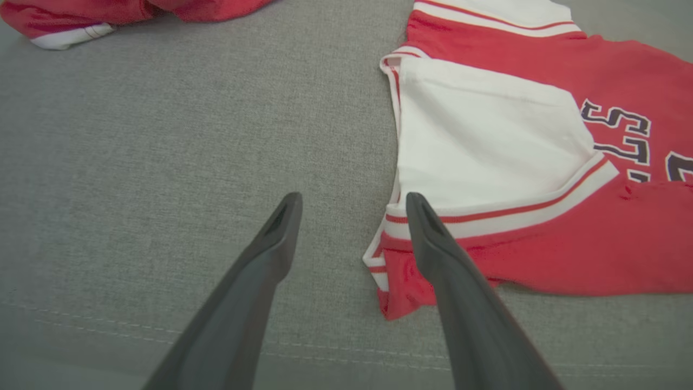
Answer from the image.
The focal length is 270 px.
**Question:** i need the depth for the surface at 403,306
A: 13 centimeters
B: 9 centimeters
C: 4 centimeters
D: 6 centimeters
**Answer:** A: 13 centimeters

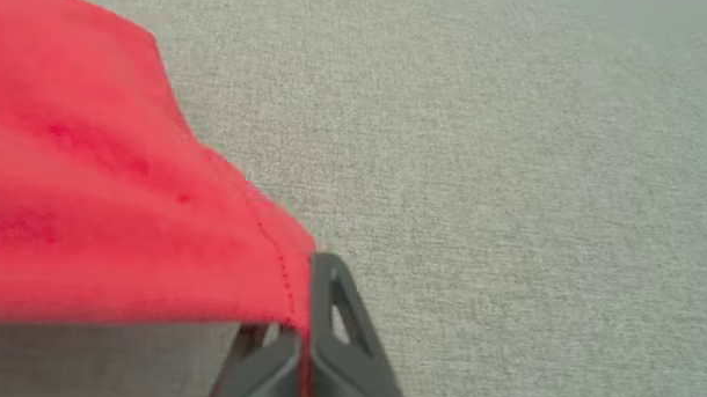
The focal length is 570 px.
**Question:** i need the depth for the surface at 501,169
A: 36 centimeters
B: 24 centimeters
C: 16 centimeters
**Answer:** B: 24 centimeters

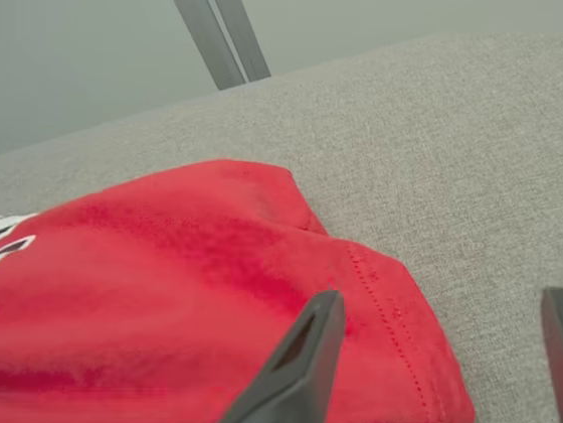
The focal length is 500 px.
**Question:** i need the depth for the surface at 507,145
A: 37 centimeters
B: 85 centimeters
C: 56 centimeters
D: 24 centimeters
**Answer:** D: 24 centimeters

